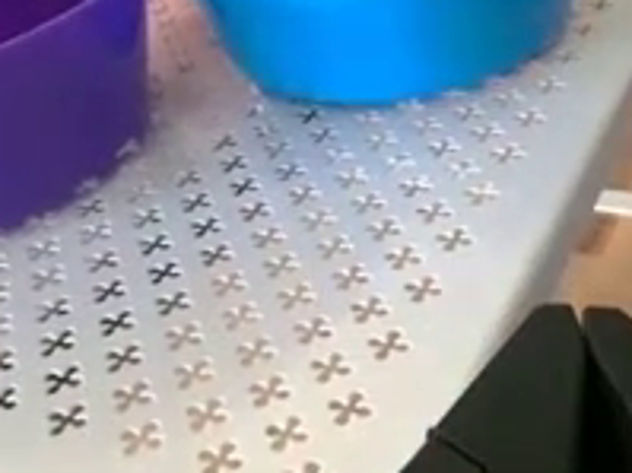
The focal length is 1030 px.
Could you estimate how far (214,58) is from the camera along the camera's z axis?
1.013 feet

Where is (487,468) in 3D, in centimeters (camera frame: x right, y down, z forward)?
(1.2, 1.5, 6.9)

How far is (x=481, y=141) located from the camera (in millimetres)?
248

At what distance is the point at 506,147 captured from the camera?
24.3 cm

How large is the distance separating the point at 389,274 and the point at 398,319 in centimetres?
1.4

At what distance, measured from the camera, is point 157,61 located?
31.5cm

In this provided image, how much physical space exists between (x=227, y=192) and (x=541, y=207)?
7.6 cm

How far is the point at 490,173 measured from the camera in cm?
23.6

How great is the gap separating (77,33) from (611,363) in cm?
17.0

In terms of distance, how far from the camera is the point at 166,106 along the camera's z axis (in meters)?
0.292

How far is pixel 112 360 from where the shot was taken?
0.214 m

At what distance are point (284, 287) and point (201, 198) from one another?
44mm

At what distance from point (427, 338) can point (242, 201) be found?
6.8 cm

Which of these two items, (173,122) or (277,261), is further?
(173,122)

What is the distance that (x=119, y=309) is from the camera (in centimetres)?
22.4

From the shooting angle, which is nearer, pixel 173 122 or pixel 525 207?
pixel 525 207

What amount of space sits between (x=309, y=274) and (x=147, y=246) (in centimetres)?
4.2

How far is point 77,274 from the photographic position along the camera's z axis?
0.237m

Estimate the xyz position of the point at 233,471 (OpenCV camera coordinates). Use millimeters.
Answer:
(-13, 40, 183)

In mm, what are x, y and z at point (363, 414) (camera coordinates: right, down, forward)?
(9, 32, 188)
